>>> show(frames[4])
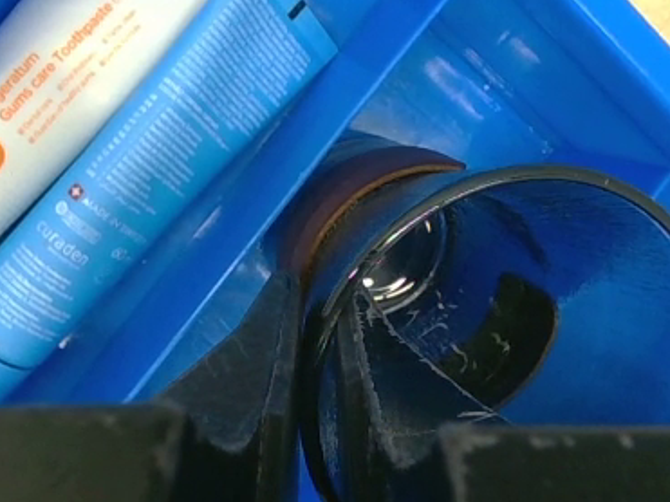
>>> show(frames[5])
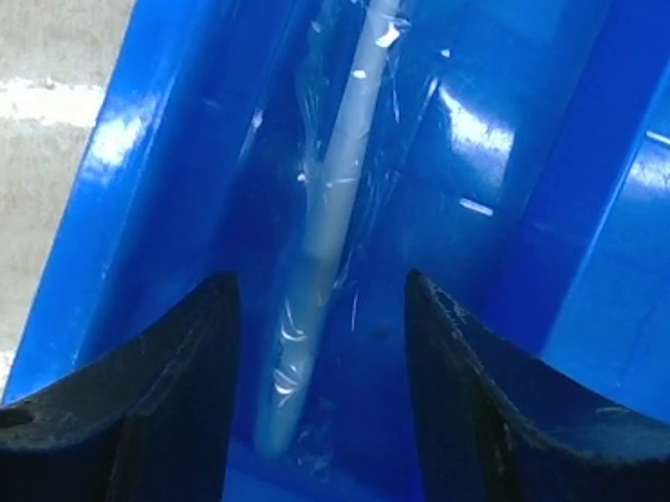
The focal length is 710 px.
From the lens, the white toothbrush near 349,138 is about 151 millimeters away.
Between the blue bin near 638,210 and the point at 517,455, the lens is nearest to the point at 517,455.
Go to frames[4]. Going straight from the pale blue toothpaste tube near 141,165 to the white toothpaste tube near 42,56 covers 37 millimeters.
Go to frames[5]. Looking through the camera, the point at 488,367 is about 93 millimeters away.
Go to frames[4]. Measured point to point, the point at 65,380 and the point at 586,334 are 144 millimeters apart.
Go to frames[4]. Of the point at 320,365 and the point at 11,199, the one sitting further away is the point at 11,199.
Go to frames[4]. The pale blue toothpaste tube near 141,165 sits 187 millimeters from the camera.
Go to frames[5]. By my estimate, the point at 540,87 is 190 millimeters from the camera.
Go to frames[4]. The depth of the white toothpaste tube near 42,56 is 175 millimeters.
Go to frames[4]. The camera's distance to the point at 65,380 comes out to 208 millimeters.
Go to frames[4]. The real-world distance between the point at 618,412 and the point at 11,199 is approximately 154 millimeters.
